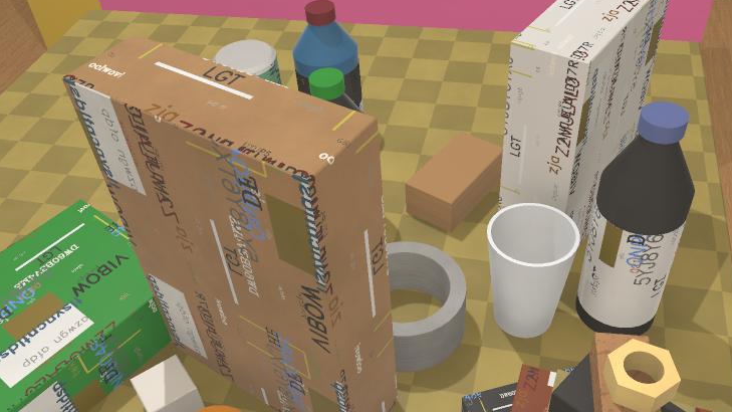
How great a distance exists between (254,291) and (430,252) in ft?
0.66

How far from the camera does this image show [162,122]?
39.4cm

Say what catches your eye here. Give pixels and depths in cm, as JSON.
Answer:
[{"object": "bottle", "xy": [637, 225], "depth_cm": 50.7}, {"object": "block", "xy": [454, 181], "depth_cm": 69.0}]

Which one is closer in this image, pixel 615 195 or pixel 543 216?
pixel 615 195

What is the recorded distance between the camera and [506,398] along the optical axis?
519 mm

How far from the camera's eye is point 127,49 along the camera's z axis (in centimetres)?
45.2

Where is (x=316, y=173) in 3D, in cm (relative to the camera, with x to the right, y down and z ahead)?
(-2.4, -1.6, 35.0)

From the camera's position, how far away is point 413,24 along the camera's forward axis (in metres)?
1.04

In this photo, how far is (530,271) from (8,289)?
428mm

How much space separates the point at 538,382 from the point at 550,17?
26.7cm

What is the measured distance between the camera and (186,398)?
53.9 centimetres

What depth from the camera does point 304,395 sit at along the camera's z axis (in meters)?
0.51

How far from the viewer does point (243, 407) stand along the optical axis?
1.864ft

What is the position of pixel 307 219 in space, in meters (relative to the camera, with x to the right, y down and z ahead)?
(-0.030, 0.007, 0.366)

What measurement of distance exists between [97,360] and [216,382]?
0.10 m

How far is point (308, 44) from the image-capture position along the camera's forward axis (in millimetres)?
729
